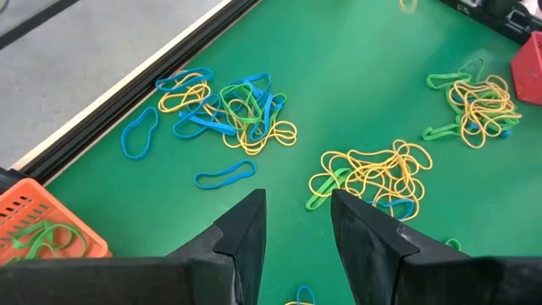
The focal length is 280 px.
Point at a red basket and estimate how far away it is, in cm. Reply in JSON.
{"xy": [528, 59], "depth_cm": 45.8}
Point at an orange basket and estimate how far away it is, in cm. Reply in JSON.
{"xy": [29, 204], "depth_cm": 27.4}
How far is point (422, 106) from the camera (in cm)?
43.5
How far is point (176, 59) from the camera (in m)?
0.401
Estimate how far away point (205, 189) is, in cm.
34.0
